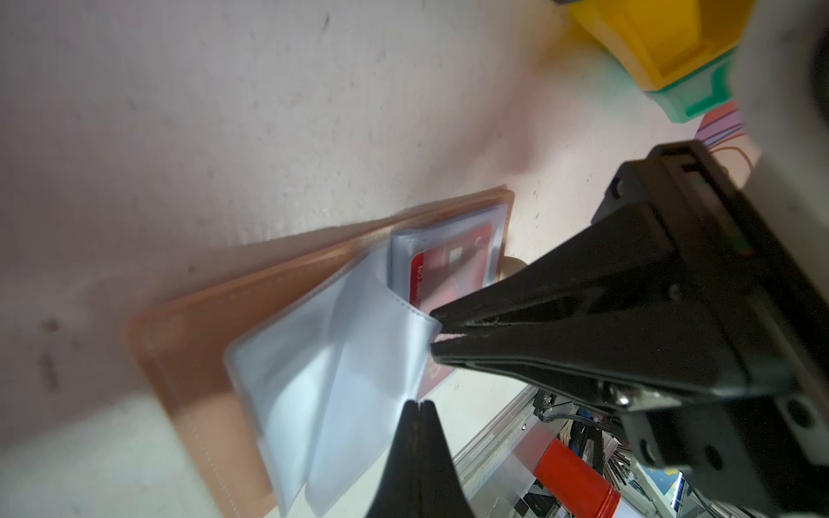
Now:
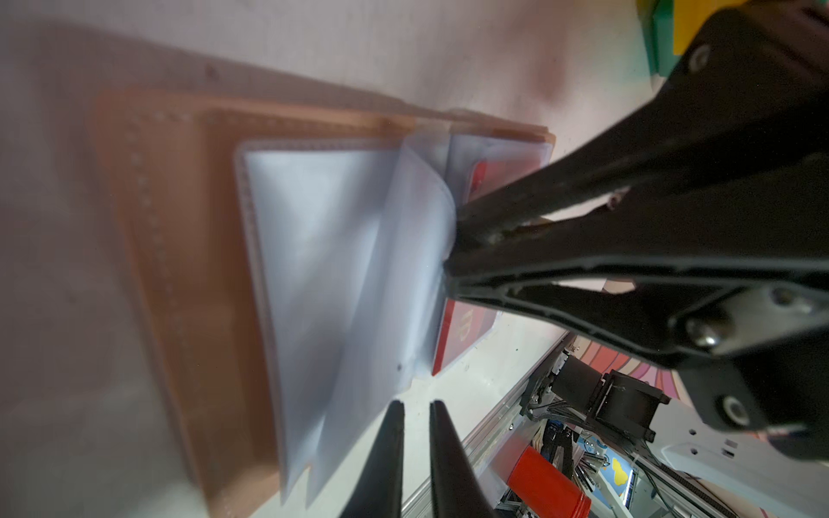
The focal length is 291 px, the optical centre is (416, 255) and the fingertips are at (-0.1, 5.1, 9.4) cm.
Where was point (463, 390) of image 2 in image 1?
[458, 405]
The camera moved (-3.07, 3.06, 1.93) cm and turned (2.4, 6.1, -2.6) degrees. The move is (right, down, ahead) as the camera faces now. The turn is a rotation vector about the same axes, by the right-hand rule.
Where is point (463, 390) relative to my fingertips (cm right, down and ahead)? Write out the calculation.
Match in image 1: (458, 405)
Lens distortion: small
Without the rotation = (458, 405) rotated by (-2.4, -6.1, 2.6) degrees = (420, 421)
Parallax in x = 420 − 463 = -43 px
Pixels from centre = 420 − 416 = 4 px
Depth = (focal length × move right − pixels from centre × move ahead) ÷ parallax = (291 × (-3.07) − 4 × 1.93) ÷ (-43) = (-893.37 − 7.72) ÷ (-43) = -901.09 ÷ (-43) = 21.0 cm
Right of the camera ≈ 3.3 cm
Down from the camera ≈ 9.1 cm
Offset = (right, down, depth) − fingertips = (3.3, 9.1, 21.0) − (-0.1, 5.1, 9.4) = (3.4, 4.0, 11.6) cm
Would the fingertips close on that exact spot? no
